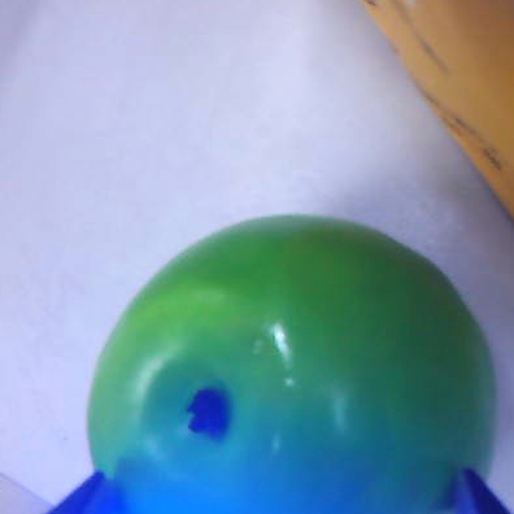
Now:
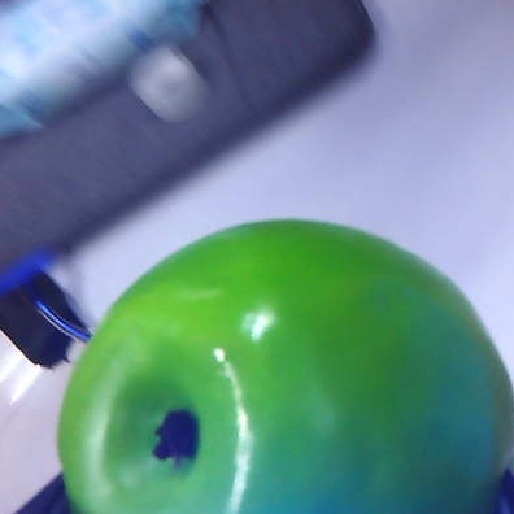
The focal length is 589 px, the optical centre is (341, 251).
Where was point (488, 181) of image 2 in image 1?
out of view
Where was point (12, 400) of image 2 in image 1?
out of view
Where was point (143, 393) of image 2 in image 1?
moved
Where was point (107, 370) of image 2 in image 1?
moved
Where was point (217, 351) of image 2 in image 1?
moved
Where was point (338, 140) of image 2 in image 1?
out of view
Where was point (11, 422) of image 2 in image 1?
out of view
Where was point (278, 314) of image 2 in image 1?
moved
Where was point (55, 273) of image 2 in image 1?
out of view
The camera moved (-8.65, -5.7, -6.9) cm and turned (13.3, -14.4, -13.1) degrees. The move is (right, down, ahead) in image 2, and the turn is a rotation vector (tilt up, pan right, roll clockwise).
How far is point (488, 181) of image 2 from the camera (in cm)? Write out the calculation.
Same point in image 1: out of view, so can't triangulate
Depth by eye ≈ 33.0 cm
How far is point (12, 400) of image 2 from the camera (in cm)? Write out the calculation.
Same point in image 1: out of view, so can't triangulate
Depth by eye ≈ 42.3 cm
